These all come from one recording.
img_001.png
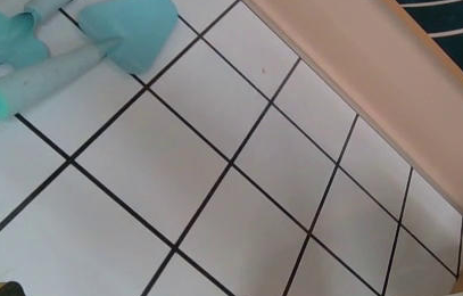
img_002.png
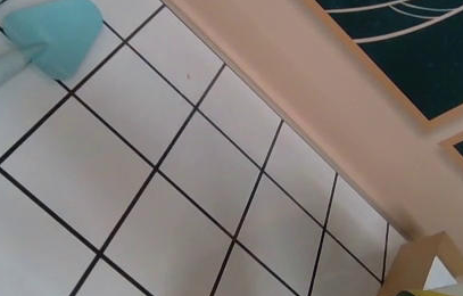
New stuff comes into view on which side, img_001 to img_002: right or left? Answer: right
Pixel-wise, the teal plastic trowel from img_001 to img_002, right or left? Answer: left
